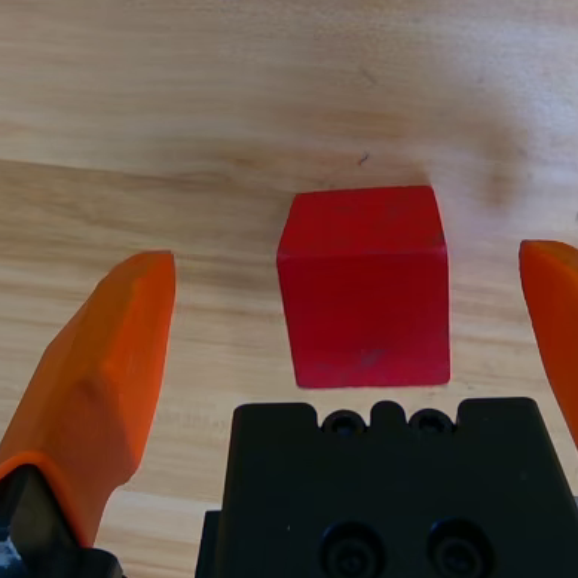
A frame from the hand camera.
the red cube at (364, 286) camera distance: 13 cm
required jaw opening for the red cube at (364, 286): 4 cm
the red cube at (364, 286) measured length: 5 cm
